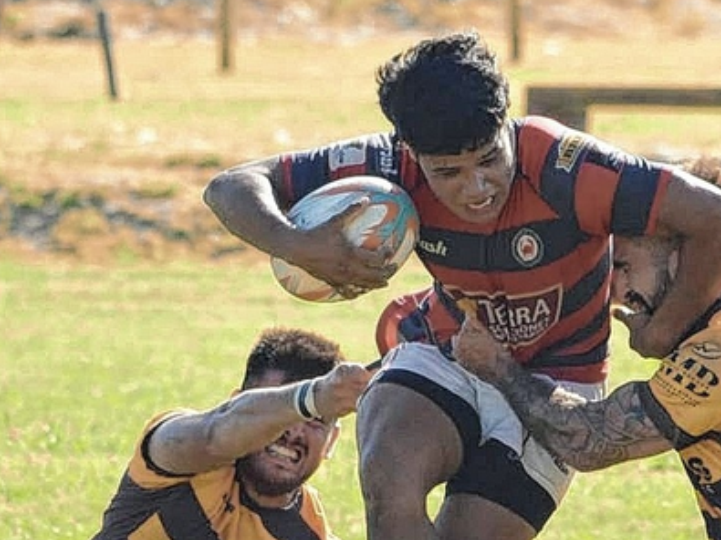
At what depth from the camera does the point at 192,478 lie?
11.5 meters

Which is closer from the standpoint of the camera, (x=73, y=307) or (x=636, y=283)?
(x=636, y=283)

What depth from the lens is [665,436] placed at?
10431 millimetres

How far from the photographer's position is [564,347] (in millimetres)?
11842

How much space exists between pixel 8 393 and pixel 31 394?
0.62ft

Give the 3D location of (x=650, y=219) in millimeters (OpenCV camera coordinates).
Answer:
(730, -126, 10832)

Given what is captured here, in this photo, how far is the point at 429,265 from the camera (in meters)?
11.7

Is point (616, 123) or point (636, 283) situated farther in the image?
point (616, 123)

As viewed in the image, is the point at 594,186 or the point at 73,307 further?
the point at 73,307

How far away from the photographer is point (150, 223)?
3967 cm

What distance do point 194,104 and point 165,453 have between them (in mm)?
45260

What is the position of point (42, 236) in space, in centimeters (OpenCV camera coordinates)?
(-292, -31, 3966)

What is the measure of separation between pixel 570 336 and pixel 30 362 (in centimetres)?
1469

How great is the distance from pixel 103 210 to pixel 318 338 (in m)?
28.2

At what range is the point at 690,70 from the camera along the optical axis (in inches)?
2726

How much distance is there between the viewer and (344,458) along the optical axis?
19.9 metres

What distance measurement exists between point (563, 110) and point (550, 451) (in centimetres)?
3216

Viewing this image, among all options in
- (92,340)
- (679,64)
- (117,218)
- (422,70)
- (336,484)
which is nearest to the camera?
(422,70)

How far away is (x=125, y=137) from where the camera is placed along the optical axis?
48.2m

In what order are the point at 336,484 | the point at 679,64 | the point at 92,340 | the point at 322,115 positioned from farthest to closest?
1. the point at 679,64
2. the point at 322,115
3. the point at 92,340
4. the point at 336,484

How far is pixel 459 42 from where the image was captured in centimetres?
1088

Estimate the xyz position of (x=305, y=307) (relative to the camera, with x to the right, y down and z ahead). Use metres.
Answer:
(-0.41, 0.28, 32.45)

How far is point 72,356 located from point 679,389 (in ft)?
55.0
